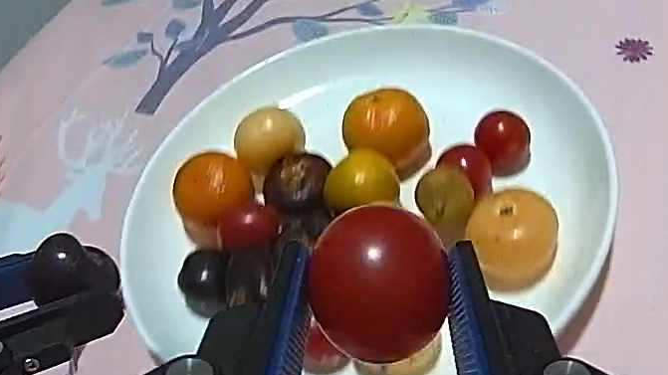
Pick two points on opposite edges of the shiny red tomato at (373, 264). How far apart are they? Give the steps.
Actual span ~ 3.1 cm
Edges: (359, 207), (399, 363)
Span in the image = sqrt((399 - 359)**2 + (363 - 207)**2) = 161 px
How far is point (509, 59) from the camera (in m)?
0.35
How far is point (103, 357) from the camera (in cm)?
28.9
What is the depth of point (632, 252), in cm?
27.4
